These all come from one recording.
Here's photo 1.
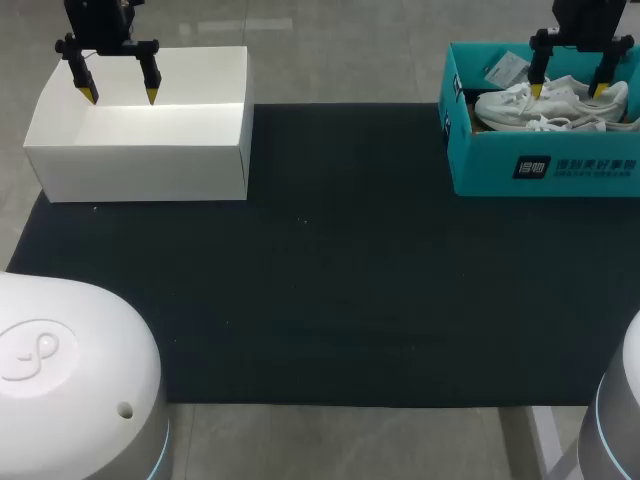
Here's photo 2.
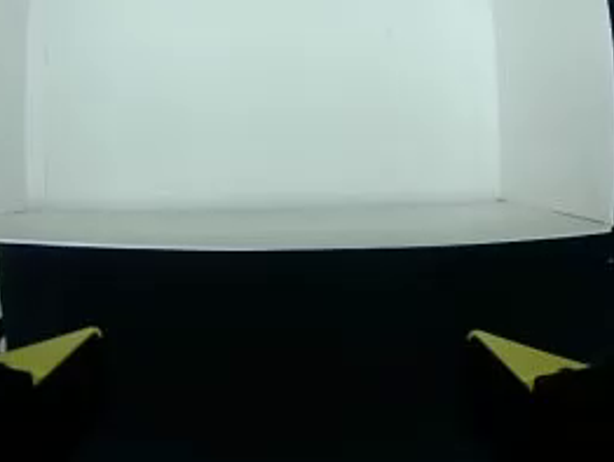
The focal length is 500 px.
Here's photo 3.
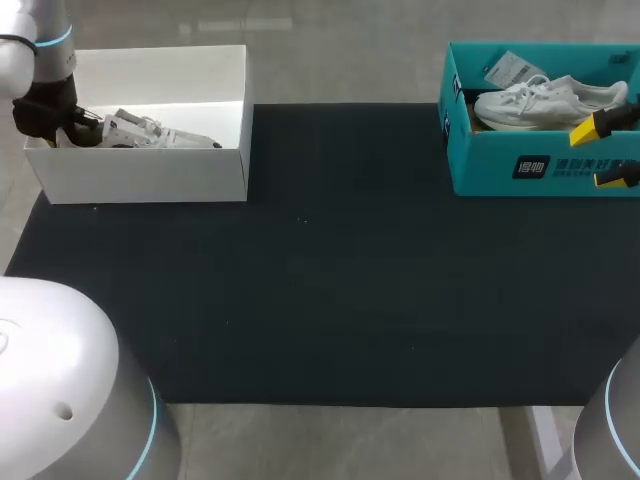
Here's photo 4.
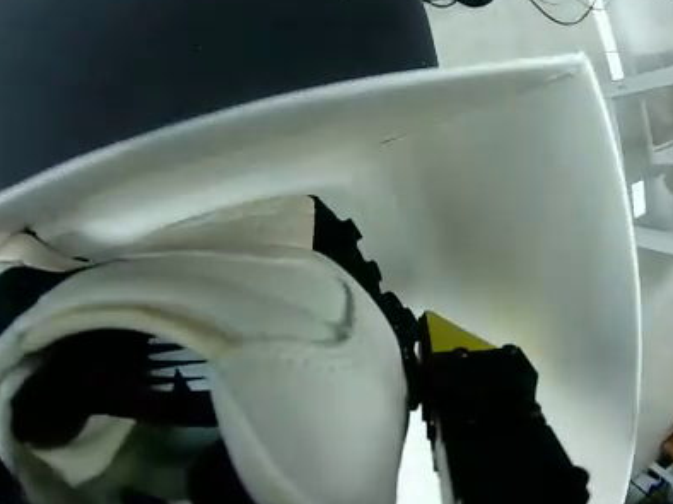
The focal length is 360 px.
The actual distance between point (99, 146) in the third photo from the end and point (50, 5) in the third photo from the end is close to 12.3 cm.
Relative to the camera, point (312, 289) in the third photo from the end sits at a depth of 36.3 cm.
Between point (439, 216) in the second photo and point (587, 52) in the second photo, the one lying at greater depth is point (439, 216) in the second photo.
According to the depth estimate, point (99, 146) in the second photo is 33.8 cm from the camera.
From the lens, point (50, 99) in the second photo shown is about 33.0 cm away.
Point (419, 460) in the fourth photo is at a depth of 21.7 cm.
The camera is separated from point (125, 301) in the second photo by 35.8 cm.
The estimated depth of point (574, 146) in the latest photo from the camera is 4.6 cm.
